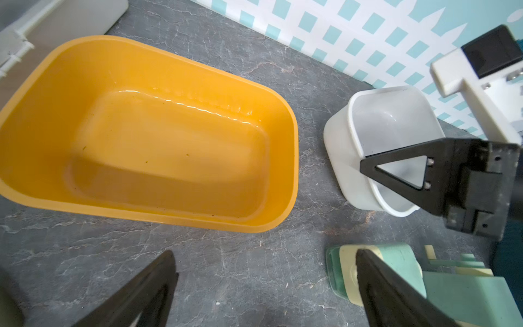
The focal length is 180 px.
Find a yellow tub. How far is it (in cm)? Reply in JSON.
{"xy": [137, 134], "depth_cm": 21.8}
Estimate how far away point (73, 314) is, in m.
0.152
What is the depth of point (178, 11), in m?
0.319
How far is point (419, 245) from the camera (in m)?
0.308
